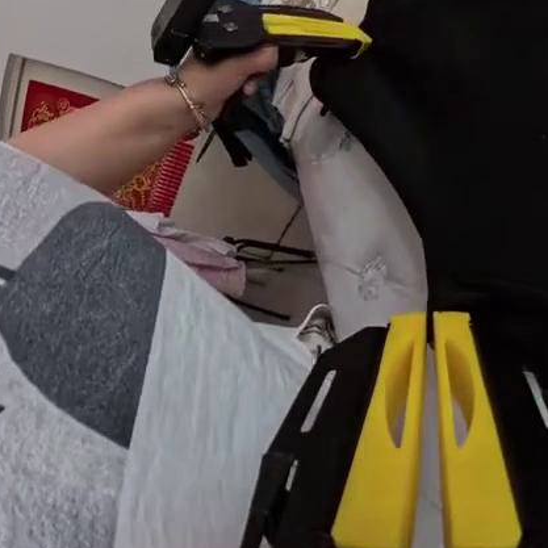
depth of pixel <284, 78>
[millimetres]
Roughly 603 millimetres from the viewpoint.

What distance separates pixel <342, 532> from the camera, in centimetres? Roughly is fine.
Its depth is about 6 centimetres.

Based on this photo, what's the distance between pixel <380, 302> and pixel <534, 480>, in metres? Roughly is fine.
0.20 metres or so.

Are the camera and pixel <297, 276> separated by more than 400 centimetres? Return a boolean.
false

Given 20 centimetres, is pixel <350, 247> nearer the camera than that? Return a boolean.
false

